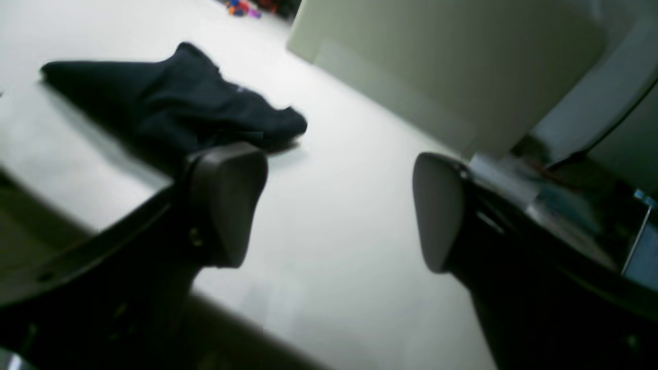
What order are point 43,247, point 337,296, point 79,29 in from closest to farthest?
point 43,247, point 337,296, point 79,29

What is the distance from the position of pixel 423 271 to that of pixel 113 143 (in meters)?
0.358

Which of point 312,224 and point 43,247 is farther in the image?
point 312,224

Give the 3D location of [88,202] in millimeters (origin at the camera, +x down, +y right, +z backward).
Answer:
(13, -189, -219)

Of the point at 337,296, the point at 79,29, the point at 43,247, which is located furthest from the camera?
the point at 79,29

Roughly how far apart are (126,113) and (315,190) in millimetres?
213

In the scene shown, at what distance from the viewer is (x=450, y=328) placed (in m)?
0.288

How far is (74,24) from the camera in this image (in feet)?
1.257

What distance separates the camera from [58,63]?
280 mm

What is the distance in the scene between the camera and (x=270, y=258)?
25.5cm

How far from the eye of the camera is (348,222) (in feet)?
1.114

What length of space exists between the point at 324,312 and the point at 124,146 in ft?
0.808

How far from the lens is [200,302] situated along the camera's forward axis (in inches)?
7.97

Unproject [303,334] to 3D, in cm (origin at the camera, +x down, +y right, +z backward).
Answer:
(11.6, -2.1, -22.0)

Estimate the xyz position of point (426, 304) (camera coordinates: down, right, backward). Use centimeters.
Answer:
(12.6, 10.2, -29.7)

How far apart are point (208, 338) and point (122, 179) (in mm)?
160

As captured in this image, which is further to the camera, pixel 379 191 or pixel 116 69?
pixel 379 191

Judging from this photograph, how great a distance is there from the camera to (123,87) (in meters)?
0.281

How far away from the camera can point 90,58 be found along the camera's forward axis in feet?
1.141

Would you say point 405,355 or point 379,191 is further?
point 379,191

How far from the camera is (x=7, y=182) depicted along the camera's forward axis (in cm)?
20.2

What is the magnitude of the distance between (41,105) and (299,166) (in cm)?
26.6

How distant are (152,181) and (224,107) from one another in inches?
4.69
